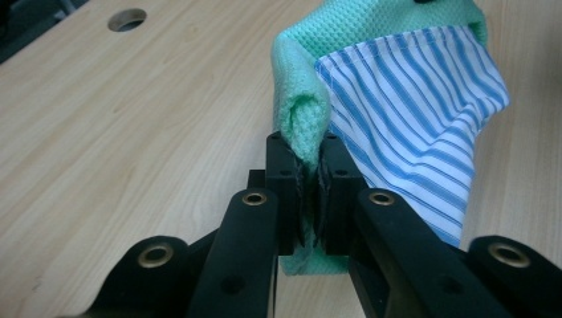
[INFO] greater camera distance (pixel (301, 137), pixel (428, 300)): Pixel (301, 137).
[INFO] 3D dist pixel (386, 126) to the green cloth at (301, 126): 4.6 centimetres.
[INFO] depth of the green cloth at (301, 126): 9.3 centimetres.
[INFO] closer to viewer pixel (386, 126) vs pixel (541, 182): Pixel (386, 126).
